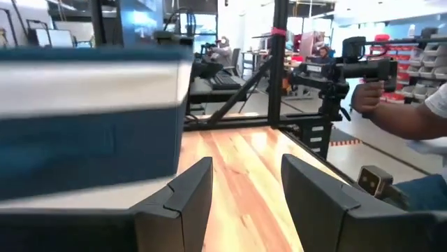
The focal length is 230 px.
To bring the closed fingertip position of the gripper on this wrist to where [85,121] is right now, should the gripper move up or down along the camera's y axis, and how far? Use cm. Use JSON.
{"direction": "up", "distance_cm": 2.4}

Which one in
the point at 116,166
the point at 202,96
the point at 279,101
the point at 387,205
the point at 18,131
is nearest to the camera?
the point at 387,205

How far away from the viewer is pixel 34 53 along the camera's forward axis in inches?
4.93

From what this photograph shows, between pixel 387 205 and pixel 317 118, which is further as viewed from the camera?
pixel 317 118

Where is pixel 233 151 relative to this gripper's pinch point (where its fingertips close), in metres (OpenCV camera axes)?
(0.010, 0.041, 0.493)

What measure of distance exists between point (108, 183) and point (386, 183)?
43.5 cm

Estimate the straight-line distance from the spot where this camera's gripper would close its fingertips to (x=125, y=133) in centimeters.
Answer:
9.7

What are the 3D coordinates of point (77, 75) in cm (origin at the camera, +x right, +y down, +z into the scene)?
(-9.0, -3.2, 13.6)

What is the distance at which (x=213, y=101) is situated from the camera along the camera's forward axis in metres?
1.203

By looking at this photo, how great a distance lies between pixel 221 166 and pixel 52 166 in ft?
1.244

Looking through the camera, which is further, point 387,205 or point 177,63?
point 177,63

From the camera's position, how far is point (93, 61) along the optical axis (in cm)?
13.7

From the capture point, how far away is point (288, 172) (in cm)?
9.3

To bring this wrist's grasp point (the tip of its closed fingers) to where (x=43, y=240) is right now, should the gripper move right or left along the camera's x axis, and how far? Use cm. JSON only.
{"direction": "left", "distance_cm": 3.8}

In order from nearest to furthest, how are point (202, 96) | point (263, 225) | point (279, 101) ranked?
point (263, 225), point (279, 101), point (202, 96)

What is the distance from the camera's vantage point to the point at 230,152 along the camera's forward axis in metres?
0.592

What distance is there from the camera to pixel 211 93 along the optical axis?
118.1 centimetres

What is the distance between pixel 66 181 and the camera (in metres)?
0.161

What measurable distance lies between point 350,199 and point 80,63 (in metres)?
0.154

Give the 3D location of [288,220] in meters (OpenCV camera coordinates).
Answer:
(0.097, 0.142, 0.350)

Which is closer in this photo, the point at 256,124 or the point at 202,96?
the point at 256,124

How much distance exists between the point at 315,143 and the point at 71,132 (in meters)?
0.848

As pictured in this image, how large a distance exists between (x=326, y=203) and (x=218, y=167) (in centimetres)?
44.7

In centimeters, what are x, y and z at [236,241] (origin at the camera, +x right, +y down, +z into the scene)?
(1.5, 15.4, 30.6)

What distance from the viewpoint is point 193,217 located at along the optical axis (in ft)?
0.243

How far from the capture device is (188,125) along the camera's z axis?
741mm
